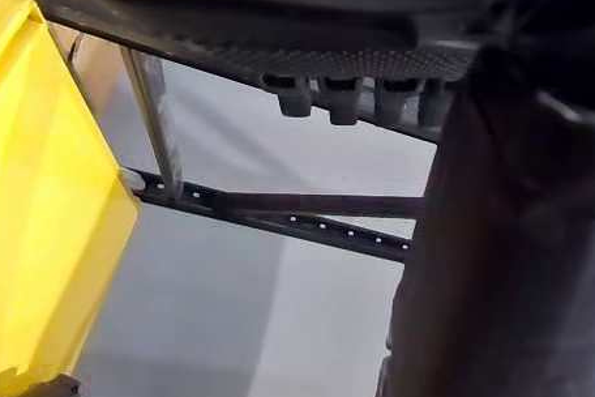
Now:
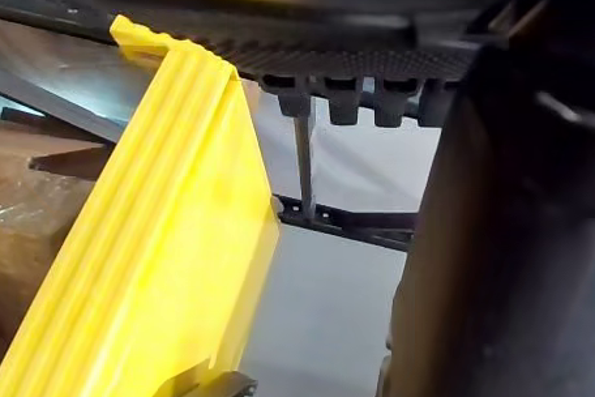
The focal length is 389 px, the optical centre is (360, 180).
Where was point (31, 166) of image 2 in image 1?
out of view
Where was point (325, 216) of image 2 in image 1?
[195, 195]
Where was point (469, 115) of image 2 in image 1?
on the gripper
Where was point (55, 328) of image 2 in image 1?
out of view
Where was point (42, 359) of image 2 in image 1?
out of view
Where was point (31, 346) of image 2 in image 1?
out of view
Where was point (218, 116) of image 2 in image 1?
[8, 60]
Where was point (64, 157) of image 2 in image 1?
out of view
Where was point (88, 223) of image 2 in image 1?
out of view
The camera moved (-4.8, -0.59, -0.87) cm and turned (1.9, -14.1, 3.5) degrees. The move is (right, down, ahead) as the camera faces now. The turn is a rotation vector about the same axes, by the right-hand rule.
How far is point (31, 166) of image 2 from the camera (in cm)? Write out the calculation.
Same point in image 1: out of view, so can't triangulate
Depth by eye ≈ 42.4 cm
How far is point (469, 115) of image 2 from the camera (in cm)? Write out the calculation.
Same point in image 1: it moves with the camera, so can't triangulate
Depth by eye ≈ 5.5 cm
